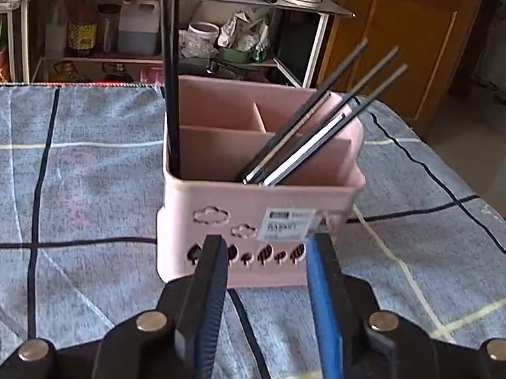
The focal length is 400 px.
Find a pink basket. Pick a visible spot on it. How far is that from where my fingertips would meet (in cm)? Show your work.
Where the fingertips would meet: at (263, 247), depth ≈ 13.1 cm
Pink basket: at (229, 118), depth ≈ 32.5 cm
Ahead = object depth − fingertip depth = 32.5 − 13.1 = 19.4 cm
Right of the fingertips ≈ -2.8 cm
Down from the fingertips ≈ -5.6 cm
Distance = √(ahead² + right² + down²) = √(19.4² + (-2.8)² + (-5.6)²) = 20.4 cm
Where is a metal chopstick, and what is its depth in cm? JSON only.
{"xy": [307, 110], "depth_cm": 27.5}
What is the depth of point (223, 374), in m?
0.238
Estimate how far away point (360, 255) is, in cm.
36.4
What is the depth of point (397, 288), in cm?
33.5
